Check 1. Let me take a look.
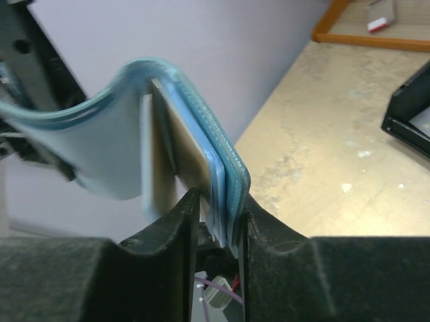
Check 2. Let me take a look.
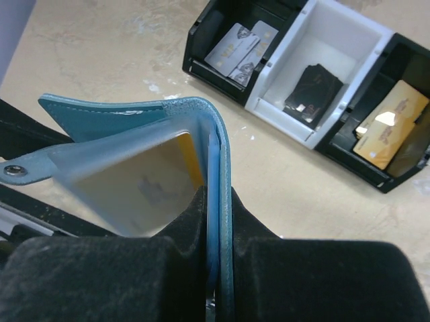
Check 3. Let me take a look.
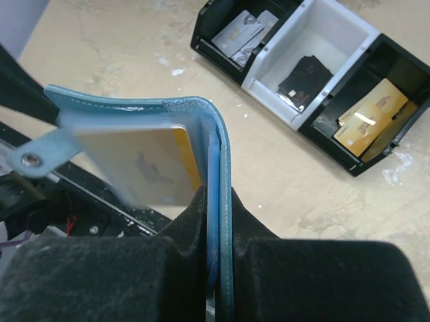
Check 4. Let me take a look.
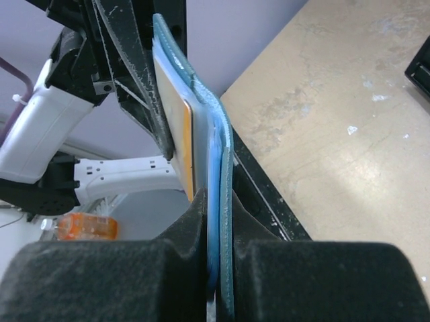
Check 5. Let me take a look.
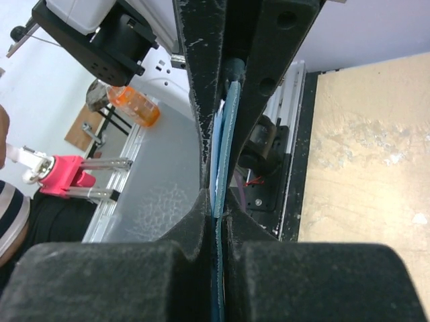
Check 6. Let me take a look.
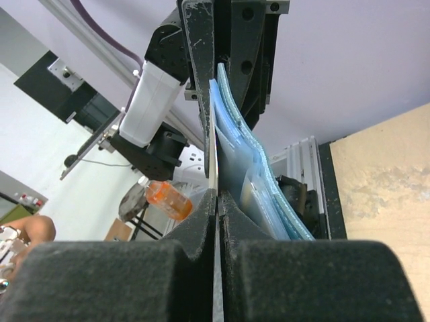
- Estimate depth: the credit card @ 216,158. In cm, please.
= 13.2
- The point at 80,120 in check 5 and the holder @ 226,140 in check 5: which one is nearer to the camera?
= holder @ 226,140 in check 5
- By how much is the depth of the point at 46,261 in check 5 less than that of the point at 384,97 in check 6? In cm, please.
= 59.6
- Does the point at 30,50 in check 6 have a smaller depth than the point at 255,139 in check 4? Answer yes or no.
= No
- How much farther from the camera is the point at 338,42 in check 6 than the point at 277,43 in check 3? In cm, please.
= 15.0
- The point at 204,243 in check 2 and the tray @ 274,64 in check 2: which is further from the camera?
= tray @ 274,64 in check 2
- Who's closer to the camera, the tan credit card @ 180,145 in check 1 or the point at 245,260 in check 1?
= point at 245,260 in check 1
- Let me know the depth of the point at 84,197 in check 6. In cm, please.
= 263.2
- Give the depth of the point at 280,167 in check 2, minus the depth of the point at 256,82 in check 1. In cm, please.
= -29.3
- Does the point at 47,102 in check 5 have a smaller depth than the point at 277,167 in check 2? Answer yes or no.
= No
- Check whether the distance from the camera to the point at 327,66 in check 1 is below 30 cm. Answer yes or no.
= No
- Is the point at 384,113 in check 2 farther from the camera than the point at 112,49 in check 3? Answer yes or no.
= No
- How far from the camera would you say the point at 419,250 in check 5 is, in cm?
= 37.6
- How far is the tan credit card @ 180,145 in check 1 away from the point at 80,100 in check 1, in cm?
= 11.0
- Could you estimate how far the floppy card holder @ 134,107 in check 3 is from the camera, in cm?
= 11.5
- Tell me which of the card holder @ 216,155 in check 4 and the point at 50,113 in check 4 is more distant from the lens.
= point at 50,113 in check 4
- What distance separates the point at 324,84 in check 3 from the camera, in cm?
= 46.0
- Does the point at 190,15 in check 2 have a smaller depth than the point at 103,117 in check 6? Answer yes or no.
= Yes
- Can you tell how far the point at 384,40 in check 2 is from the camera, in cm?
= 34.7
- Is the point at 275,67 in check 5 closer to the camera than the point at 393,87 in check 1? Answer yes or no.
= Yes
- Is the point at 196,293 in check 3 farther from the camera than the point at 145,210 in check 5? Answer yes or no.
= No
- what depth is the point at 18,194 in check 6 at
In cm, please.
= 231.0
